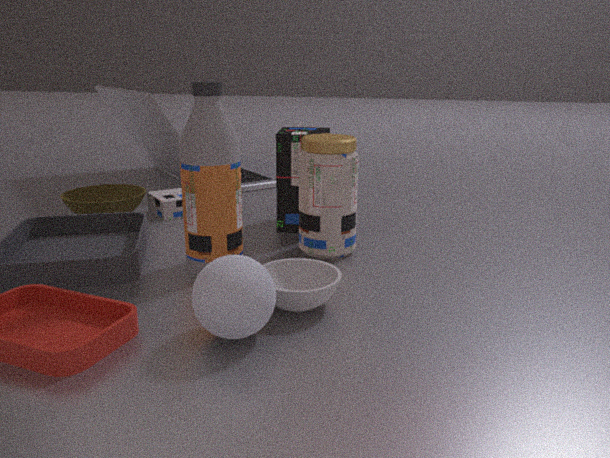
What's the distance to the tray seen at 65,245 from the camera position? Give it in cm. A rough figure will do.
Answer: The camera is 64 centimeters from the tray seen at 65,245.
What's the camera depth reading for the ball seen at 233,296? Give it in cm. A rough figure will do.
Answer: Roughly 40 centimeters.
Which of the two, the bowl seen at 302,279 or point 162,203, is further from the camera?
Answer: Probably point 162,203.
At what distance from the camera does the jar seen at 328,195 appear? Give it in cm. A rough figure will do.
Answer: 58 centimeters or so.
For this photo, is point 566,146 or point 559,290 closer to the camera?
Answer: That's point 559,290.
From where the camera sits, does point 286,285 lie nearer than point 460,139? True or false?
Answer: true
